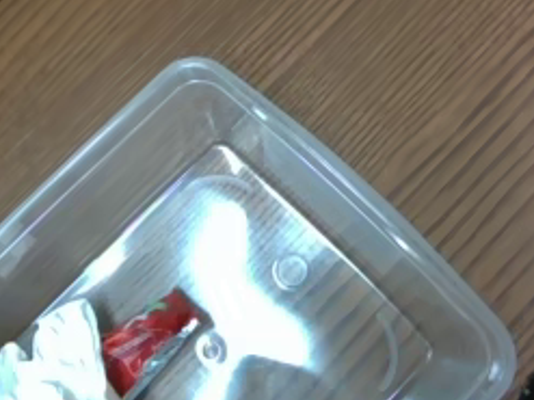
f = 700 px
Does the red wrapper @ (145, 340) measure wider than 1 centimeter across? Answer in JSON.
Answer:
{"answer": true}
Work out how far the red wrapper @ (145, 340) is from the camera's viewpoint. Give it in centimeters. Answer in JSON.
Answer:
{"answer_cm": 33.8}
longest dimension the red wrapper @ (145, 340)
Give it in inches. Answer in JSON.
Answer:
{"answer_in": 2.1}
